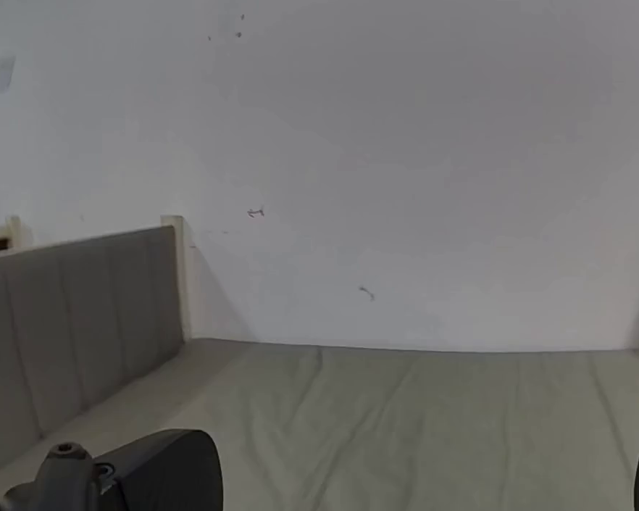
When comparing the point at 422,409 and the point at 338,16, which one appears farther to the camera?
the point at 338,16

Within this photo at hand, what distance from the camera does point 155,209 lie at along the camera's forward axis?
131.7 centimetres

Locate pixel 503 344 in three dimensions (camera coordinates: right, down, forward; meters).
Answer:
(0.529, 0.267, 1.099)

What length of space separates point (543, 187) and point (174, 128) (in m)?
1.138

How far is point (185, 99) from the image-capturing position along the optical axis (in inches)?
48.81

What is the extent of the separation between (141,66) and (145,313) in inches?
32.22

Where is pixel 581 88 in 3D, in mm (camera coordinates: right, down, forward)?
(721, -490, 939)

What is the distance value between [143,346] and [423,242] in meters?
0.825

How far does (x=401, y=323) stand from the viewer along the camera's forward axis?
1.165m

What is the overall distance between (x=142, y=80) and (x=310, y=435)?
47.89 inches

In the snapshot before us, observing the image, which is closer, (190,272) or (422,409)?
(422,409)

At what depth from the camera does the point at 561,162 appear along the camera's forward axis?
0.988m

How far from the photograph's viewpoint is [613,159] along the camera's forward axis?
0.943m

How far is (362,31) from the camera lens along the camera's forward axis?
1.076 meters

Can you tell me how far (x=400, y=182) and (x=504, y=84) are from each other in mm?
409

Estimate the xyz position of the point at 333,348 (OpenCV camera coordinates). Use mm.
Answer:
(36, 272, 1198)

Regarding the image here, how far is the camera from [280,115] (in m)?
1.169

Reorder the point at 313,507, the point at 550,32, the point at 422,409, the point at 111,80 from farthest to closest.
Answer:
the point at 111,80, the point at 550,32, the point at 422,409, the point at 313,507

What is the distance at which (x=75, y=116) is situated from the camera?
136.8cm

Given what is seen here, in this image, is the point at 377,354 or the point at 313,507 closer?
the point at 313,507

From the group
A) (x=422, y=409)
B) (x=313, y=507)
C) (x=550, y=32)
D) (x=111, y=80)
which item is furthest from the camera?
(x=111, y=80)

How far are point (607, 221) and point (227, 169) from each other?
1.143m

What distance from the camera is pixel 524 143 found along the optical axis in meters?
1.007
